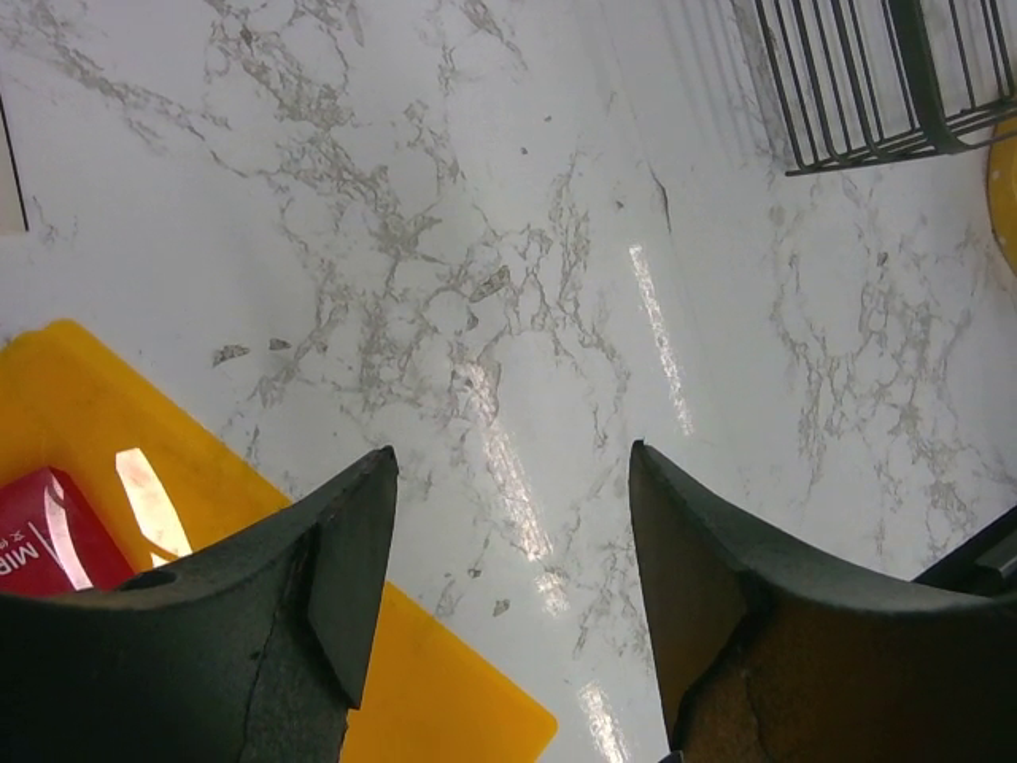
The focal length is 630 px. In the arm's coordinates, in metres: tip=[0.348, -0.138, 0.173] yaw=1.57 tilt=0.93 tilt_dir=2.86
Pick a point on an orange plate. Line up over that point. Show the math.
Orange plate: pixel (75, 406)
Where the gripper would land: (397, 423)
Offset right in the picture ≈ -0.132 m
Offset up in the picture ≈ 0.011 m
Picture right, in the arm's axes = (cos(yaw), sin(yaw)) = (cos(1.57), sin(1.57)) = (0.001, 1.000)
Picture up, in the arm's axes = (-sin(yaw), cos(yaw)) = (-1.000, 0.001)
Move = offset right × picture right + offset up × picture up = -0.132 × (0.001, 1.000) + 0.011 × (-1.000, 0.001) = (-0.011, -0.132) m
Goal = tip + move = (0.348, -0.138) + (-0.011, -0.132) = (0.337, -0.270) m
Length of the move = √((-0.011)² + (-0.132)²) = 0.132 m
Lined up already (within 0.02 m)? 0.132 ≥ 0.02, so no
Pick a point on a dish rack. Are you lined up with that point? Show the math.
Dish rack: pixel (884, 80)
Where the gripper would land: (397, 423)
Offset right in the picture ≈ 0.324 m
Offset up in the picture ≈ 0.221 m
Picture right, in the arm's axes = (cos(yaw), sin(yaw)) = (cos(1.57), sin(1.57)) = (0.001, 1.000)
Picture up, in the arm's axes = (-sin(yaw), cos(yaw)) = (-1.000, 0.001)
Move = offset right × picture right + offset up × picture up = 0.324 × (0.001, 1.000) + 0.221 × (-1.000, 0.001) = (-0.221, 0.324) m
Goal = tip + move = (0.348, -0.138) + (-0.221, 0.324) = (0.127, 0.186) m
Length of the move = √((-0.221)² + 0.324²) = 0.392 m
Lined up (within 0.02 m)? 0.392 ≥ 0.02, so no
